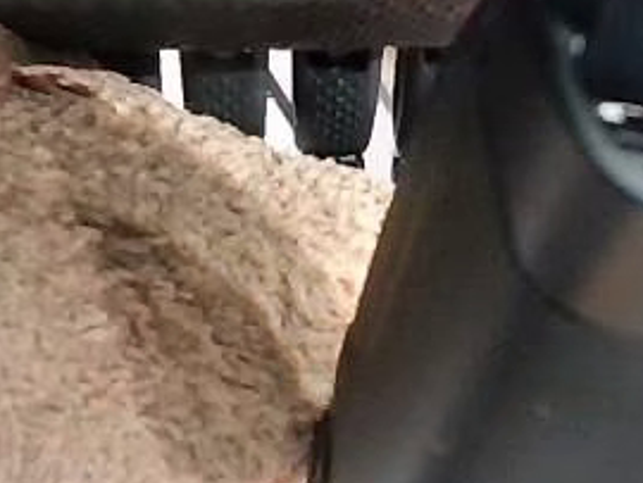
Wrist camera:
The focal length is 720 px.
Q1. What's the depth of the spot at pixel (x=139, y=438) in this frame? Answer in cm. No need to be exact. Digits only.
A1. 9

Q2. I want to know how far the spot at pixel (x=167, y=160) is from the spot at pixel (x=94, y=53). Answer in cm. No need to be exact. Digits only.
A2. 2

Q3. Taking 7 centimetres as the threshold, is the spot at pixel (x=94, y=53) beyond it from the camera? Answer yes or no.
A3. yes

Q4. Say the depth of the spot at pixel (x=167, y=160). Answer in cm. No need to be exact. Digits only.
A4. 9

